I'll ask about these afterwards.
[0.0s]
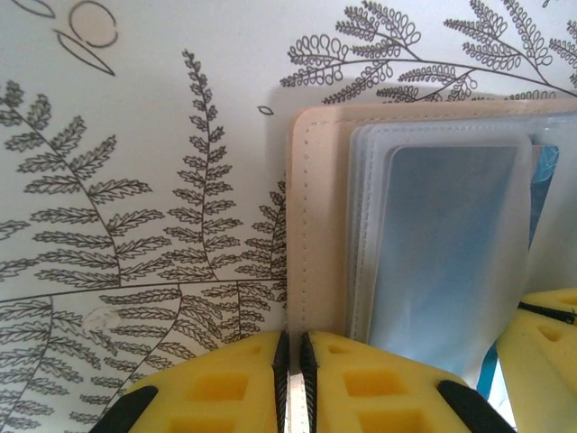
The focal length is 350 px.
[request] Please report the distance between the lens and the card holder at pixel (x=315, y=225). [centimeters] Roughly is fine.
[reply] 8 cm
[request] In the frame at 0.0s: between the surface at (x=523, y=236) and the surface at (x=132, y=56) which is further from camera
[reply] the surface at (x=523, y=236)
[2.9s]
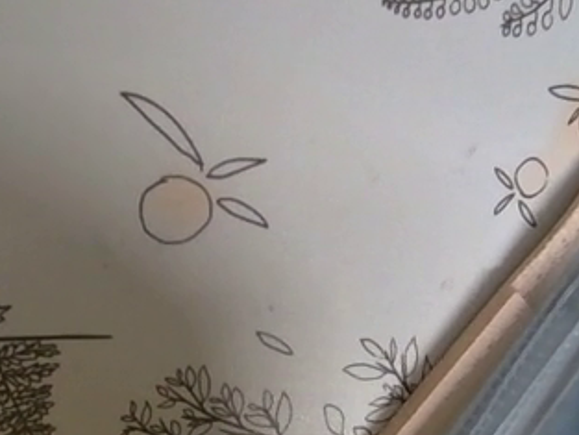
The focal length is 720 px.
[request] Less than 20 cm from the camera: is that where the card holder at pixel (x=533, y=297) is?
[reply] yes
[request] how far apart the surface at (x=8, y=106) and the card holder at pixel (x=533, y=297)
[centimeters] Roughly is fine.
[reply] 8 cm
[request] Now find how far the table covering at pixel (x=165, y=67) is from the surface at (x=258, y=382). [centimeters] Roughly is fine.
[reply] 4 cm
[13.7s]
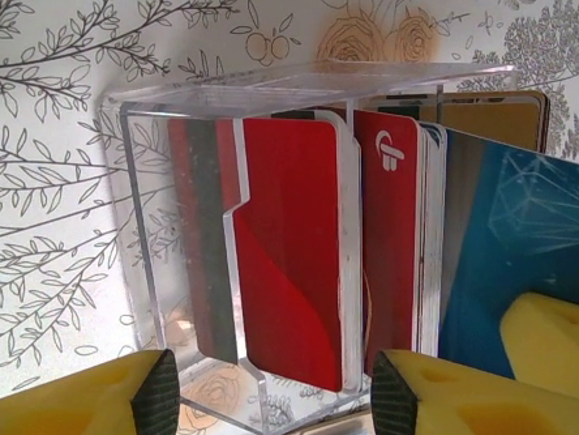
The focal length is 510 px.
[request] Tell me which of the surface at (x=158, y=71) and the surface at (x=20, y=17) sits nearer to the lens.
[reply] the surface at (x=20, y=17)
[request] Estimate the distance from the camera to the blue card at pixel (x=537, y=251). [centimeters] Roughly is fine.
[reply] 13 cm
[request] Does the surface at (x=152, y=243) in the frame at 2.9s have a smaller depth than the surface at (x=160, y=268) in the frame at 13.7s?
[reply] yes
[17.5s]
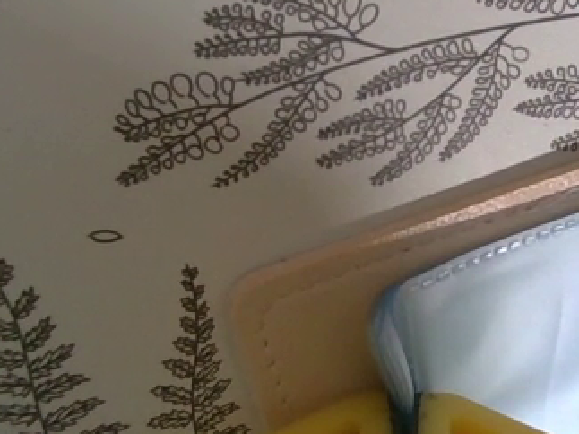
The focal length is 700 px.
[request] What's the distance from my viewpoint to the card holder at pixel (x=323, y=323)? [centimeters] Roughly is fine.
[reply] 9 cm
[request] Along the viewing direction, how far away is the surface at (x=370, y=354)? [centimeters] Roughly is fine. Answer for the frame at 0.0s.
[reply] 7 cm
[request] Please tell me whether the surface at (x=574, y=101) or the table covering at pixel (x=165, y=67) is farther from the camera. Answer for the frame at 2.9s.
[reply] the surface at (x=574, y=101)
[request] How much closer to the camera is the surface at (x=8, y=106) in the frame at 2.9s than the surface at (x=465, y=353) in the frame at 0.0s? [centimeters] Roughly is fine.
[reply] 3 cm
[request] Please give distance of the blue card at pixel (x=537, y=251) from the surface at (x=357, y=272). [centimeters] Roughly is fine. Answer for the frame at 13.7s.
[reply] 5 cm
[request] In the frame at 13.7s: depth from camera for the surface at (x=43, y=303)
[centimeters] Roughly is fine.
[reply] 15 cm
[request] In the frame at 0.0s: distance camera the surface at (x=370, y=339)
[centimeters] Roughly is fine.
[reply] 9 cm
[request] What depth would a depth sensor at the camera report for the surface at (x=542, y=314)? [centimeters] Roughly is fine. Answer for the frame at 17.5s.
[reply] 9 cm
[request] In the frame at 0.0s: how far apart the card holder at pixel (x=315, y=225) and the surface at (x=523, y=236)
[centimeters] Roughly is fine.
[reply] 6 cm
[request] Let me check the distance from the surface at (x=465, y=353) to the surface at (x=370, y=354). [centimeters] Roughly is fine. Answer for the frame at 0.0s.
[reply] 4 cm
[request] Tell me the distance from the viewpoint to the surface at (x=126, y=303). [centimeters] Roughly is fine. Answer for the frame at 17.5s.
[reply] 9 cm
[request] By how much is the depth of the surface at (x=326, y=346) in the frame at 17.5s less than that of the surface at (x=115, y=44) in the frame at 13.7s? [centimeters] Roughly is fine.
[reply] 5 cm
